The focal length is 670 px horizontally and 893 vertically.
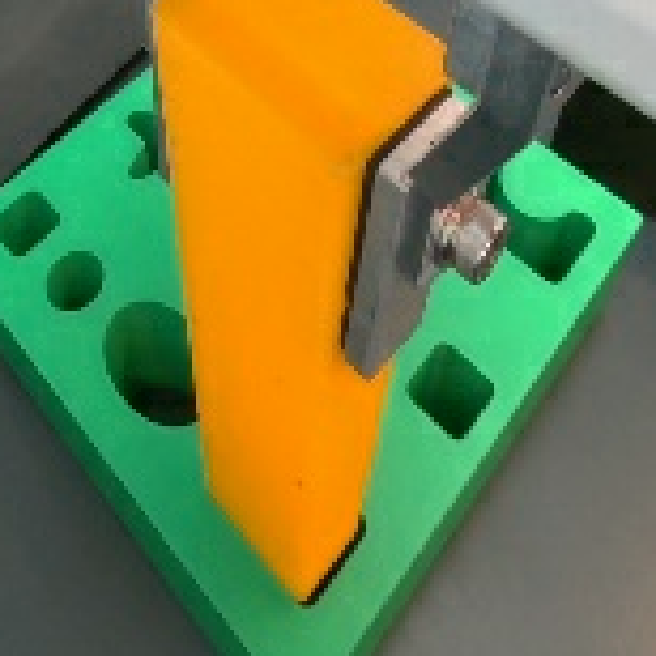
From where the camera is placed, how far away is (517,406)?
269 millimetres

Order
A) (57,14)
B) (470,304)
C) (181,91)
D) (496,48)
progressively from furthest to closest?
(57,14) > (470,304) > (181,91) > (496,48)

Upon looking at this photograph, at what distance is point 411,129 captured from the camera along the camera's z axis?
4.59 inches

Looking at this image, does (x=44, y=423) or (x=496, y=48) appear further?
(x=44, y=423)

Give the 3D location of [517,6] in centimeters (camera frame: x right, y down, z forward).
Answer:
(1.9, -2.5, 7.3)

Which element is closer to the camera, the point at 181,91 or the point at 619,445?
the point at 181,91

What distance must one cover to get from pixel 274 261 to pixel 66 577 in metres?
0.189

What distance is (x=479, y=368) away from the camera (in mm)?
275

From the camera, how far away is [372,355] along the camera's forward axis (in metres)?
0.137

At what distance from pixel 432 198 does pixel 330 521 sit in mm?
112

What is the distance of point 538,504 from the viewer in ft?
0.990

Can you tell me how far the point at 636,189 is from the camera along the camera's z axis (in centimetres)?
38.5

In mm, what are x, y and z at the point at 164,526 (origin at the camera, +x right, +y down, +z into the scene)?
(-59, 54, 234)

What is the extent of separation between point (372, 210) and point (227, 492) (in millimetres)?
129

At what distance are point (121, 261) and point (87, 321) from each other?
0.091 feet

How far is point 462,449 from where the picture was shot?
257mm

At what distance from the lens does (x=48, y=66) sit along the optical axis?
38.7cm

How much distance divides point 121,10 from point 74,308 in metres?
0.186

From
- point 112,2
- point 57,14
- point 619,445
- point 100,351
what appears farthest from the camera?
point 112,2

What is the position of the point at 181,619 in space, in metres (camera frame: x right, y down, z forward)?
(-0.060, 0.090, 0.265)

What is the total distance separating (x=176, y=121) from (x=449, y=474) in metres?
0.156

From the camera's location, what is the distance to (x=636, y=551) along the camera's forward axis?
295mm
